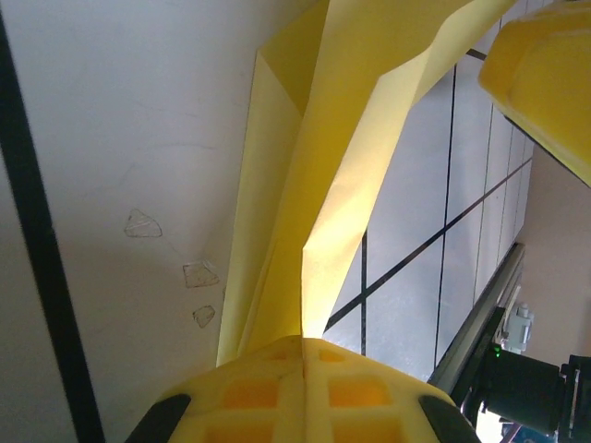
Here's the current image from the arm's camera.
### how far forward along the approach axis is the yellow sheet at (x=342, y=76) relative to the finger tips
0.011 m.

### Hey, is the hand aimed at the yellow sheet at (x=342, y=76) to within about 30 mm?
No.

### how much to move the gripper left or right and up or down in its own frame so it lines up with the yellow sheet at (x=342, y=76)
Right: 0.008 m; up: 0.066 m.

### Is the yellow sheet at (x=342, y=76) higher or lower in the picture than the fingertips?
Higher.

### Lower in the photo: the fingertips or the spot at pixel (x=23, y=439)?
The spot at pixel (x=23, y=439).

